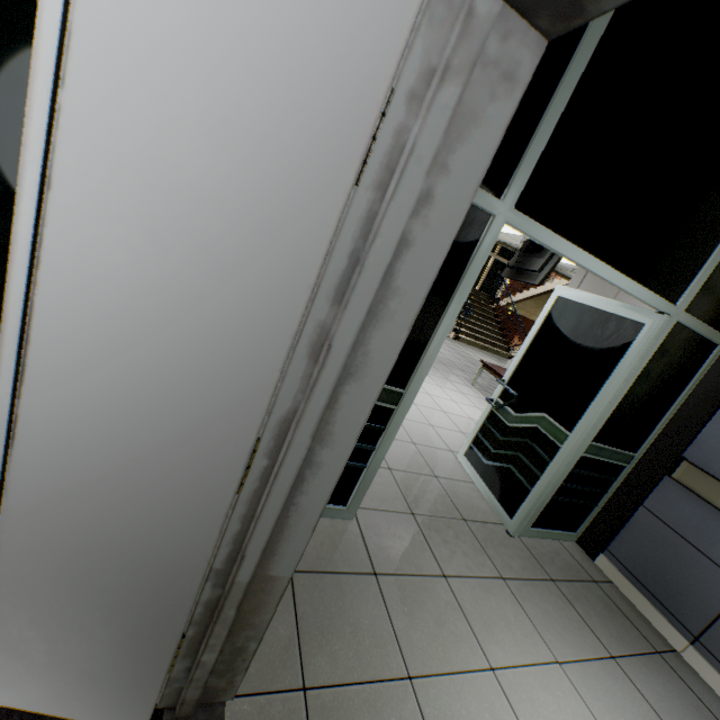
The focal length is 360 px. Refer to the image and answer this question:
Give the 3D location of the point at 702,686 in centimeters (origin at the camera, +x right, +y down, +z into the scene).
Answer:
(217, 207, 228)

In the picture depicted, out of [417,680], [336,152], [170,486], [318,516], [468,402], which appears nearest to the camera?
[336,152]

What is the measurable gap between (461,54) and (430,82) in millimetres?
64

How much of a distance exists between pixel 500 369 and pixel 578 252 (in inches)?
201

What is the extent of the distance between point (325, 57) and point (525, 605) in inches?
114

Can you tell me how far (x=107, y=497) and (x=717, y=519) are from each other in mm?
3577

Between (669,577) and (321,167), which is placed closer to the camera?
(321,167)

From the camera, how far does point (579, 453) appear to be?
8.99 ft

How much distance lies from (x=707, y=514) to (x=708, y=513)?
1cm

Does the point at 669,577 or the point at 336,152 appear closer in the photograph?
the point at 336,152

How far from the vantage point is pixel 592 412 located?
2604mm

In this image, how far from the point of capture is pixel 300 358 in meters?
0.82

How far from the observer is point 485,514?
3066 millimetres

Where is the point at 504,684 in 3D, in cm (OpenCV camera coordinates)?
(71, 159, 176)

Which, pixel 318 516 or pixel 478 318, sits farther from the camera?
pixel 478 318

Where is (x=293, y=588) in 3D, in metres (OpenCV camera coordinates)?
(-0.33, 1.12, 1.77)

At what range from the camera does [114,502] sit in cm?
84

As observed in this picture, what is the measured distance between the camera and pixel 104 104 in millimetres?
588

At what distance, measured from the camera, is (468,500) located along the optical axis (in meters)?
3.17

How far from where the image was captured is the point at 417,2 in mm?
560

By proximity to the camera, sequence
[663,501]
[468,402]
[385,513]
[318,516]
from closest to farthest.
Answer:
[318,516], [385,513], [663,501], [468,402]

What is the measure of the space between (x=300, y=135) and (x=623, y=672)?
3166 mm

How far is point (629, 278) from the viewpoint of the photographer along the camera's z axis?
2162mm
